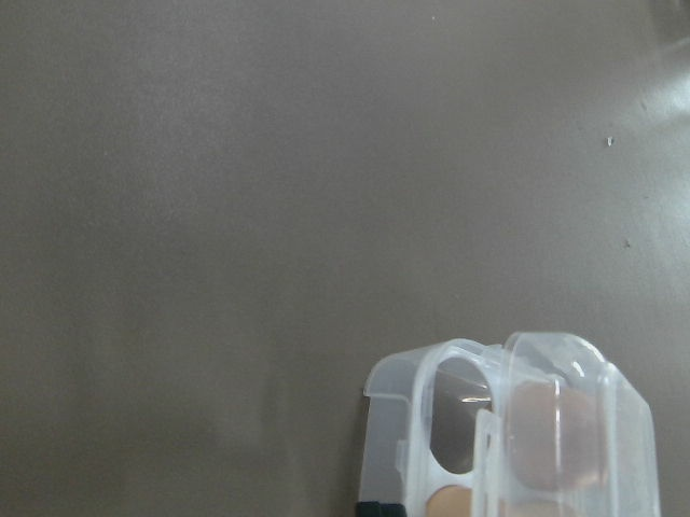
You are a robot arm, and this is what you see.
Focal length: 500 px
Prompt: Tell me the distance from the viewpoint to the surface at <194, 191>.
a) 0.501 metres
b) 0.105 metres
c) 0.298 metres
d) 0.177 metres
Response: d) 0.177 metres

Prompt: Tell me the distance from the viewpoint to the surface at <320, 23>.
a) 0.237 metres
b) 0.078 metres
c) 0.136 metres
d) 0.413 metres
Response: a) 0.237 metres

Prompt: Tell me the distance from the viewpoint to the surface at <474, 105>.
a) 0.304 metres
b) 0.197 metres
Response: a) 0.304 metres

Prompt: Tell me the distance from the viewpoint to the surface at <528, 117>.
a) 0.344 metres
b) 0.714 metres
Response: a) 0.344 metres

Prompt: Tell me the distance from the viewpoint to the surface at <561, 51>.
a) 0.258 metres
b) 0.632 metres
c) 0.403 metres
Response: c) 0.403 metres

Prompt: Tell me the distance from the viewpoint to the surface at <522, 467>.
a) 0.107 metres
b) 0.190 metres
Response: b) 0.190 metres

